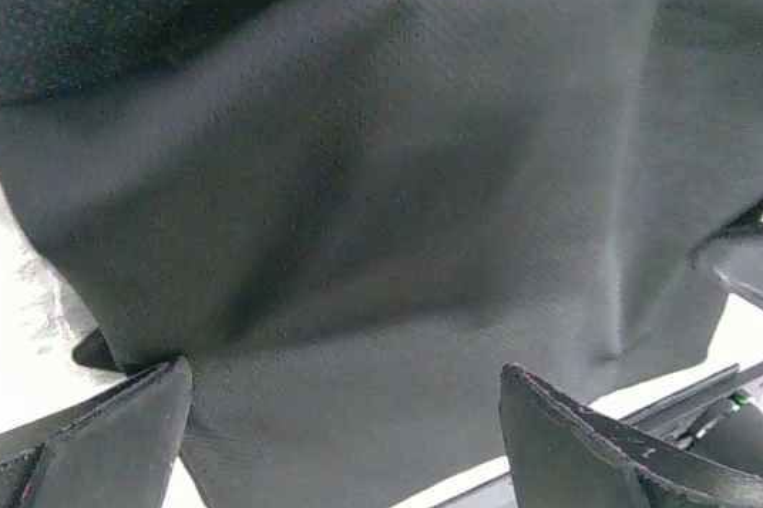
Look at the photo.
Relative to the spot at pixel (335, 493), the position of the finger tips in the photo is higher.
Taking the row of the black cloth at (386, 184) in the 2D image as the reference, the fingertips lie below it.
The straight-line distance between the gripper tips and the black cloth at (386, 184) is 0.052 meters.
